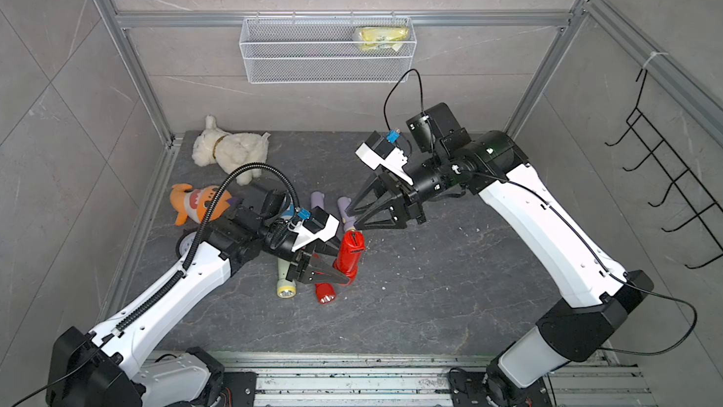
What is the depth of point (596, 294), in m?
0.414
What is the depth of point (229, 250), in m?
0.528
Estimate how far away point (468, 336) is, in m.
0.825
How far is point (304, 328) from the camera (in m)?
0.834
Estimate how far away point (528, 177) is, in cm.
47.3
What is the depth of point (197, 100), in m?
1.153
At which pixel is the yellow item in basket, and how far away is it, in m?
(374, 37), 0.864 m
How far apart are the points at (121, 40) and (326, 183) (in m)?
0.691
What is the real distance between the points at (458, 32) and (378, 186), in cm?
63.7
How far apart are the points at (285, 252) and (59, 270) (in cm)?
52.8
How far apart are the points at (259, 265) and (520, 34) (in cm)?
94.7
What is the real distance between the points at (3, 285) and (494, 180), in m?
0.833
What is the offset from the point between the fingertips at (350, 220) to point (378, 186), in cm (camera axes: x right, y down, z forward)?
4.6, -5.3, 1.2
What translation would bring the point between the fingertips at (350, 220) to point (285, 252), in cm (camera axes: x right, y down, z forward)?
-10.7, 6.0, 3.9
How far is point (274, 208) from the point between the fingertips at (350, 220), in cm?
13.2
